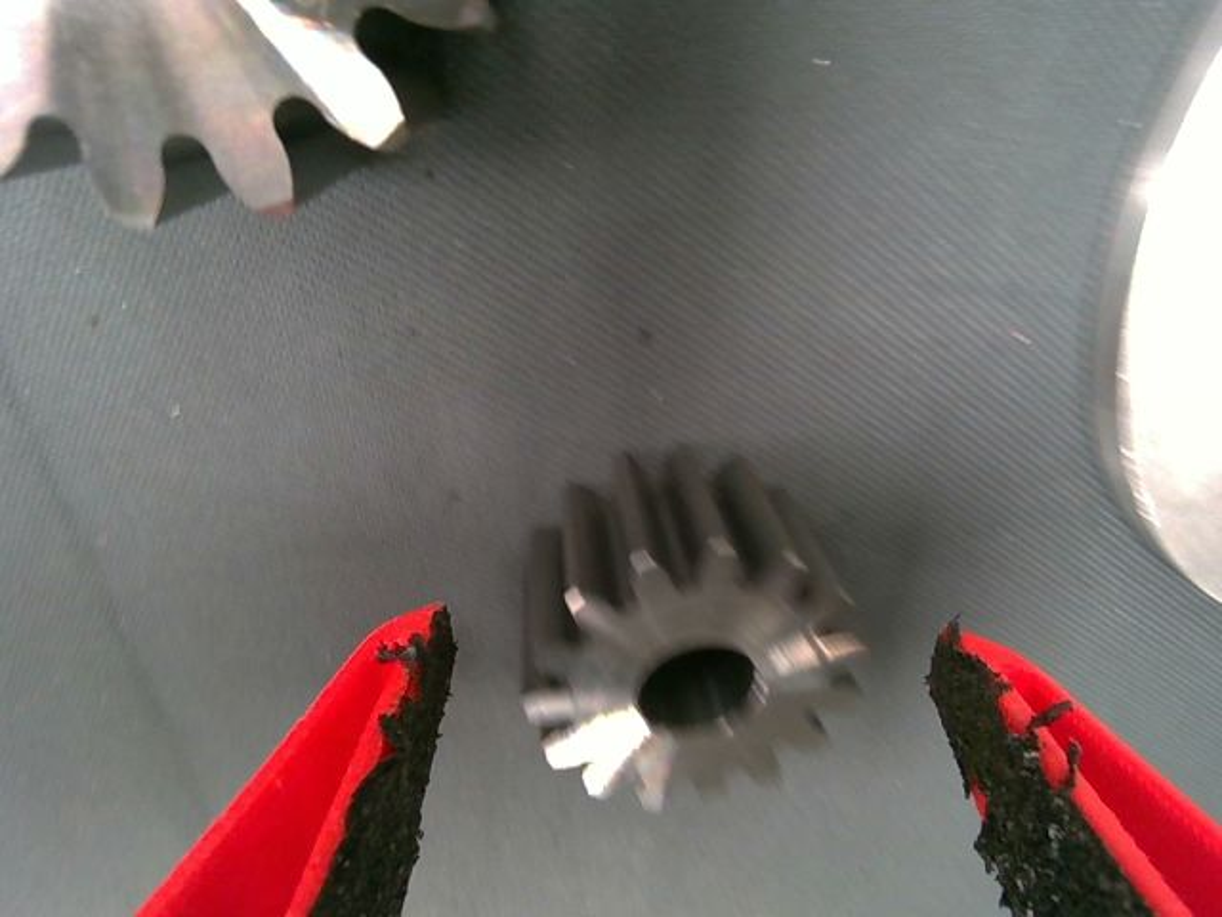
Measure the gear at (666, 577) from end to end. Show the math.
Real span ≈ 4.4 cm
Edge pixels: (636, 463), (721, 781)
Span in the image = √((721 - 636)² + (781 - 463)²) = 329 px
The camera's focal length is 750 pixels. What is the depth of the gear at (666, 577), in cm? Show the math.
Depth = focal length × real span / span in the image = 750 × 4.4 / 329 = 10.0 cm
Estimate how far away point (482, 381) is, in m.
0.097
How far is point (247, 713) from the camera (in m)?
0.120
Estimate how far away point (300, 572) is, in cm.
10.8
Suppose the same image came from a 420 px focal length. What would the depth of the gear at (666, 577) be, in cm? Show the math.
Depth = focal length × real span / span in the image = 420 × 4.4 / 329 = 5.6 cm
